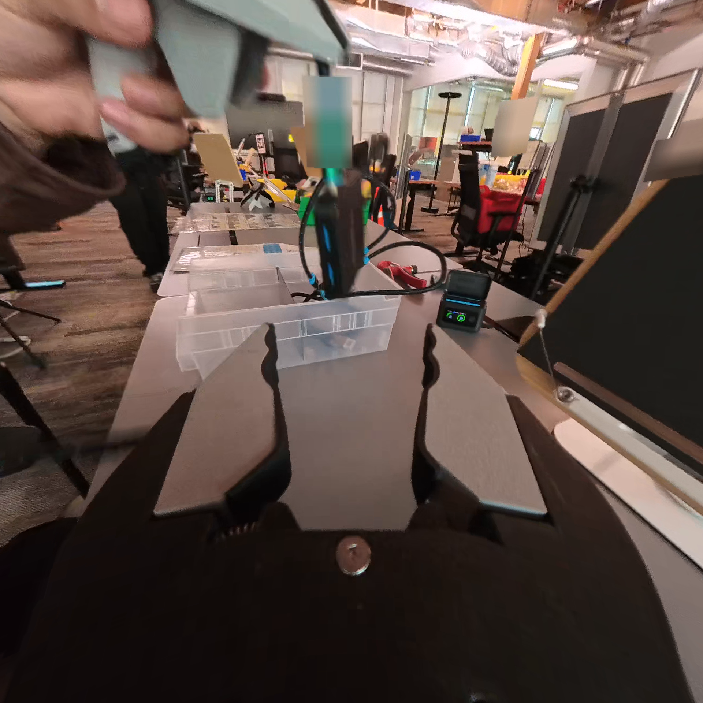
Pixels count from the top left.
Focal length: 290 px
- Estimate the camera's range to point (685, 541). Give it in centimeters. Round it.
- 24 centimeters.
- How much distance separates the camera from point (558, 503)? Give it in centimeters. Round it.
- 6 centimeters.
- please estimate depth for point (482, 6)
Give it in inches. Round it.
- 154 inches.
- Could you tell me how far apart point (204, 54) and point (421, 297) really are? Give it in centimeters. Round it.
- 57 centimeters.
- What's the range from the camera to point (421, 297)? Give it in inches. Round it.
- 25 inches.
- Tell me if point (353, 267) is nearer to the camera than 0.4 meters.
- Yep.
